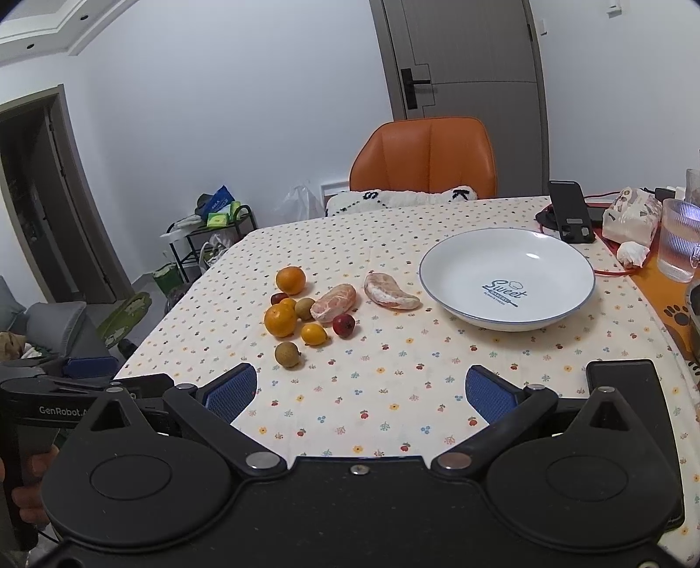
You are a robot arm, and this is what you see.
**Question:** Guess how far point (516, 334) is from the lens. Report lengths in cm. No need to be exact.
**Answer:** 30 cm.

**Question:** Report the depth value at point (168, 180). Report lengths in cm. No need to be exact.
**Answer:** 202 cm.

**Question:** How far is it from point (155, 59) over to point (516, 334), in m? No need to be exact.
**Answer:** 2.57 m.

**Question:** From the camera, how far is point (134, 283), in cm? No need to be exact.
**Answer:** 246 cm.

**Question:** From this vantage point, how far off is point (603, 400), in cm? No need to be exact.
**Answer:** 7 cm.

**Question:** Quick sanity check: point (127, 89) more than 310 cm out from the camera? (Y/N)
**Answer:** N.

